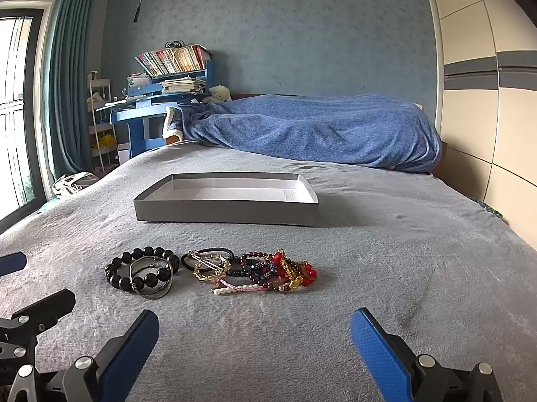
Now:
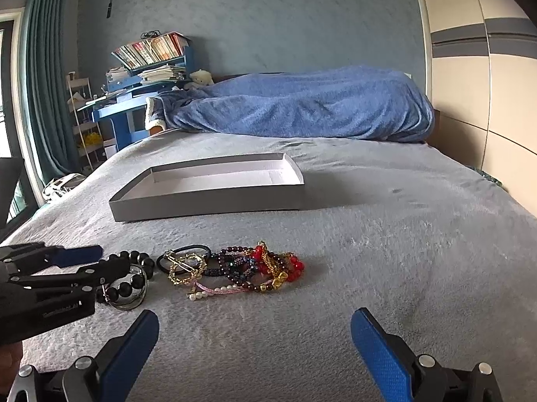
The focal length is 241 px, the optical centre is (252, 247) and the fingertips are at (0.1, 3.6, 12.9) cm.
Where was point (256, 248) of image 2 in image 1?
[276, 254]
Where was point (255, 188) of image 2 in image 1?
[271, 203]
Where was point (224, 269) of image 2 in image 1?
[246, 270]
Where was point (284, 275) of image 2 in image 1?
[300, 279]
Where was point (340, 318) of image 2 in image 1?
[348, 318]
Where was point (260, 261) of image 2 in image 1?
[279, 266]
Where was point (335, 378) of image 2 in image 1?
[344, 365]
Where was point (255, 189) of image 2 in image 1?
[271, 203]
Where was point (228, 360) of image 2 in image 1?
[250, 345]
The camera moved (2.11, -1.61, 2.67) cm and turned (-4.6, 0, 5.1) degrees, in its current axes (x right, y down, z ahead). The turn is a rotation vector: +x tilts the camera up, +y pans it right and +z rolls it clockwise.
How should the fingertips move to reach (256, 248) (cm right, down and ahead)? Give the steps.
Same point in image 1: (276, 254)
Lens distortion: small
Without the rotation = (276, 254) rotated by (4.6, 0, -5.1) degrees = (276, 232)
Shift in x = 276 - 256 = 20 px
Pixels from centre = 276 - 252 = 24 px
Depth = (focal length × move right - pixels from centre × move ahead) / shift = (241 × 2.11 - 24 × 2.67) / 20 = (508.51 - 64.08) / 20 = 444.43 / 20 = 22.2 cm
Right of the camera = (x - centre x) × depth / focal length = (256 - 252) × 22.2 / 241 = 0.4 cm
Down from the camera = (y - centre y) × depth / focal length = (248 - 247) × 22.2 / 241 = 0.1 cm
From the fingertips = (right, down, depth) - fingertips = (0.4, 0.1, 22.2) - (0.1, 3.6, 12.9) = (0.3, -3.5, 9.3) cm
Between the fingers? no
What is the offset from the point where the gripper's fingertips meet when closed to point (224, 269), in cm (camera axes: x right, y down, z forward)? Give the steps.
Same point in image 1: (246, 270)
Lens distortion: small
Without the rotation = (246, 270) rotated by (4.6, 0, -5.1) degrees = (247, 251)
Shift in x = 247 - 224 = 23 px
Pixels from centre = 247 - 252 = -5 px
Depth = (focal length × move right - pixels from centre × move ahead) / shift = (241 × 2.11 - (-5) × 2.67) / 23 = (508.51 - (-13.35)) / 23 = 521.86 / 23 = 22.7 cm
Right of the camera = (x - centre x) × depth / focal length = (224 - 252) × 22.7 / 241 = -2.6 cm
Down from the camera = (y - centre y) × depth / focal length = (269 - 247) × 22.7 / 241 = 2.1 cm
From the fingertips = (right, down, depth) - fingertips = (-2.6, 2.1, 22.7) - (0.1, 3.6, 12.9) = (-2.7, -1.5, 9.8) cm
Between the fingers? no
